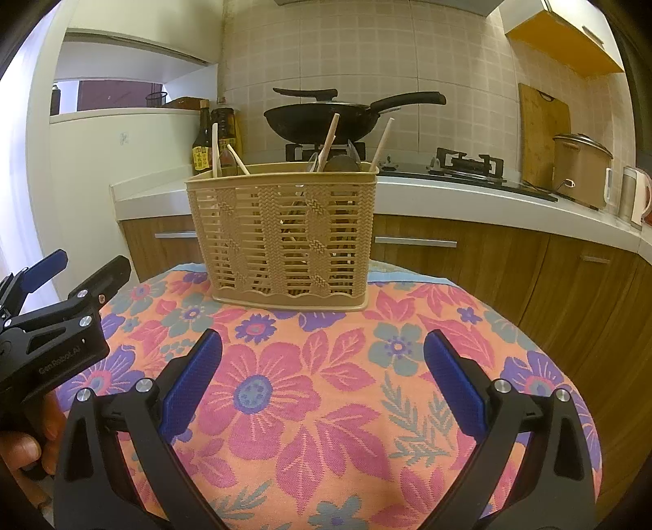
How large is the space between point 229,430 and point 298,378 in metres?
0.071

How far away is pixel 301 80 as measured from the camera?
0.776m

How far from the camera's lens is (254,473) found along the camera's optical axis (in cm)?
11.4

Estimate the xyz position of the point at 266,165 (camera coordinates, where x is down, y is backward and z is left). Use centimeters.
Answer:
(-11.3, -26.2, 6.6)

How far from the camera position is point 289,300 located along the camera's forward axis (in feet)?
0.868

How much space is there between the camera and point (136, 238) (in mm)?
503

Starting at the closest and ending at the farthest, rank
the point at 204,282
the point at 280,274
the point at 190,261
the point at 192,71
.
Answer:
the point at 280,274 < the point at 204,282 < the point at 190,261 < the point at 192,71

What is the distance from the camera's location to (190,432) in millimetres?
134

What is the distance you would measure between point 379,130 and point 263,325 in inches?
33.65

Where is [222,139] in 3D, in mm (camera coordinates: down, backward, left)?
(-452, -764, 368)

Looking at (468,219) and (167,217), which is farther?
(167,217)

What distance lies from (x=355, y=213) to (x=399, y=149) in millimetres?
788

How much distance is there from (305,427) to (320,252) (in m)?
0.152

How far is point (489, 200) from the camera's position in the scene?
1.095 feet

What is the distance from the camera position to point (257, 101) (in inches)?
32.80

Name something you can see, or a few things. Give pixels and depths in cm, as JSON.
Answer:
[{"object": "basket", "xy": [281, 235], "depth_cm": 22.7}]

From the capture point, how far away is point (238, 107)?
85.3cm

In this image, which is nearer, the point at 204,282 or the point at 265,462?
the point at 265,462
